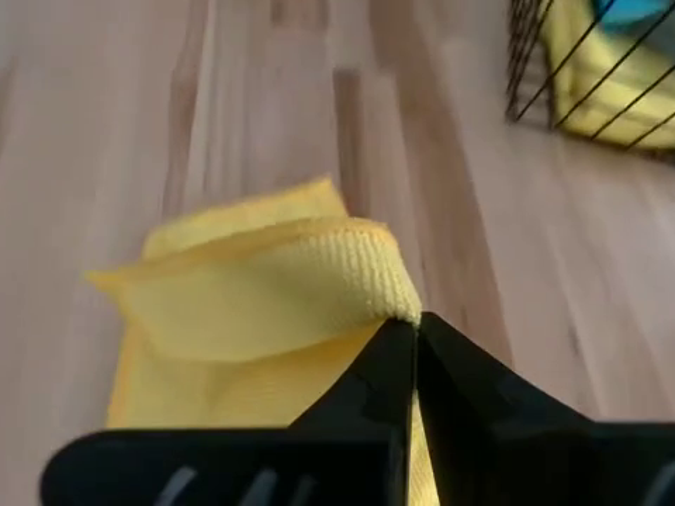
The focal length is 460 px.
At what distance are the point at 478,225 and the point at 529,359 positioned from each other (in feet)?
0.28

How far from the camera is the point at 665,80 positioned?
1.001 ft

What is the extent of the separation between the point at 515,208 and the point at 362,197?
10.2 cm

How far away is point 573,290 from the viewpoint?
265 mm

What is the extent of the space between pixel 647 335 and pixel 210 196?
0.27m

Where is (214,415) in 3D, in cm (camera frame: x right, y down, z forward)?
(-5.0, 6.7, 19.1)

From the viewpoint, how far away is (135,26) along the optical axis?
1.039 feet

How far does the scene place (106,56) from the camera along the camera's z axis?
300mm

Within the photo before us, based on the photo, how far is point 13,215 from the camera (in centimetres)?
24.1

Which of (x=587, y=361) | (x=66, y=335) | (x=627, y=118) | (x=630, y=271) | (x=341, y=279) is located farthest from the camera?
(x=627, y=118)

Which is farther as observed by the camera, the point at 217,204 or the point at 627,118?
the point at 627,118

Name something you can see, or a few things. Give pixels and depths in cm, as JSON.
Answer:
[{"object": "yellow towel", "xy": [373, 267], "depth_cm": 11.3}]

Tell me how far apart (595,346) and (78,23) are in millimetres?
383

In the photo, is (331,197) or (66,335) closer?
(66,335)

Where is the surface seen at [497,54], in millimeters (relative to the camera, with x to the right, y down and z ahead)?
(131, -163, 363)

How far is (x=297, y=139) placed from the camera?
290 mm

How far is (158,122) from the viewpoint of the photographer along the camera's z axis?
0.28 m

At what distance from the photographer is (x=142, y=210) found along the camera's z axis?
0.25 meters
